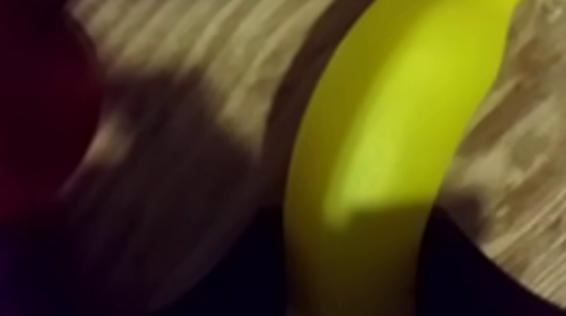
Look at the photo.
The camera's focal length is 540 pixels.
closest to lens, the spot at x=476, y=189 or the spot at x=237, y=27 = the spot at x=237, y=27
the spot at x=505, y=160 range from camera = 153 mm
the spot at x=368, y=106 camera depth = 104 mm
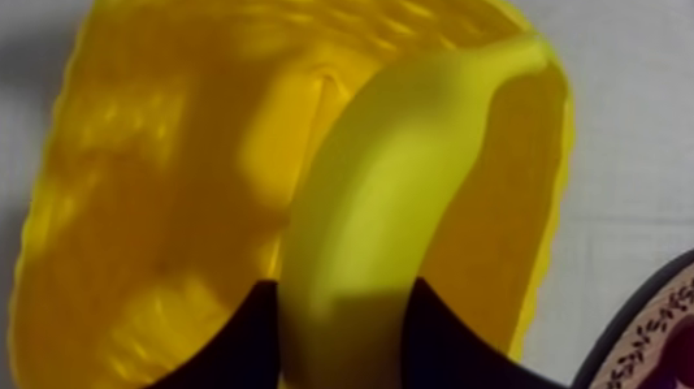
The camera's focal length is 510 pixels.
closest to lens, the spot at x=628, y=30 or the spot at x=393, y=24 = the spot at x=393, y=24
the spot at x=86, y=247 range from camera = 199 mm
the spot at x=371, y=61 camera depth = 267 mm
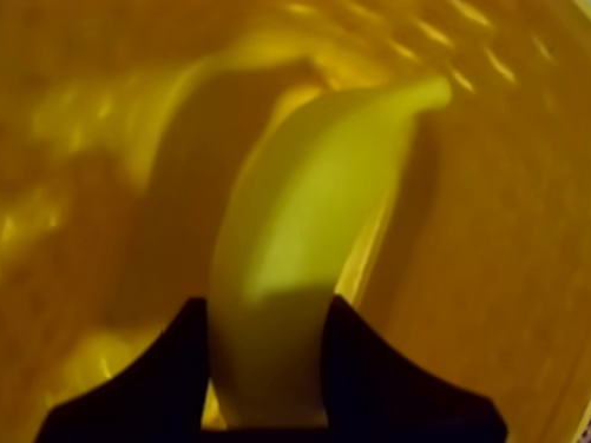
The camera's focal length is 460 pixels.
closest to lens, the spot at x=486, y=71 or the spot at x=301, y=193 = the spot at x=301, y=193
the spot at x=520, y=385 range from camera = 136 mm
the spot at x=161, y=81 camera depth = 164 mm
